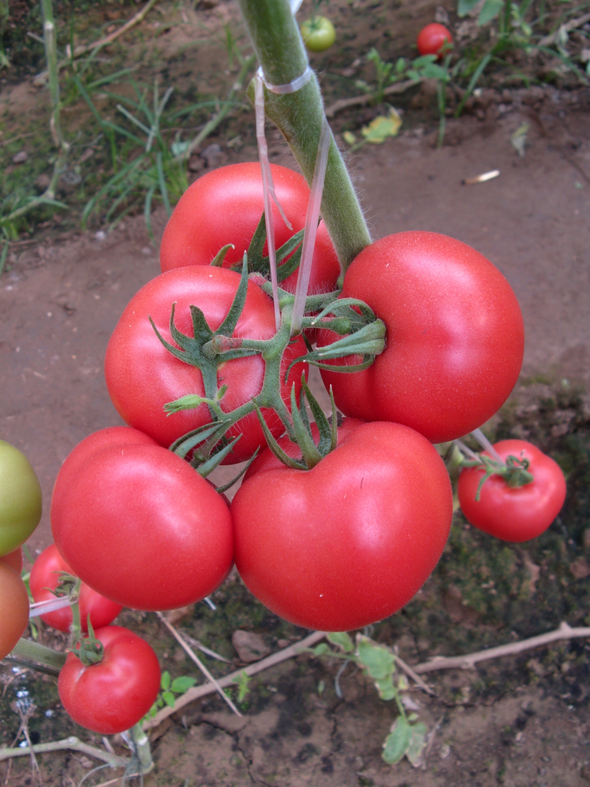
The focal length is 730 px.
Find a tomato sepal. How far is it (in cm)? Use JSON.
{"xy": [305, 430], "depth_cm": 23.5}
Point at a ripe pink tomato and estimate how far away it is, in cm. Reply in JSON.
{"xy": [345, 530], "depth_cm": 22.5}
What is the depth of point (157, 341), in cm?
24.4
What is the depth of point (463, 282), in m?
0.25
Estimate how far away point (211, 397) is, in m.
0.24
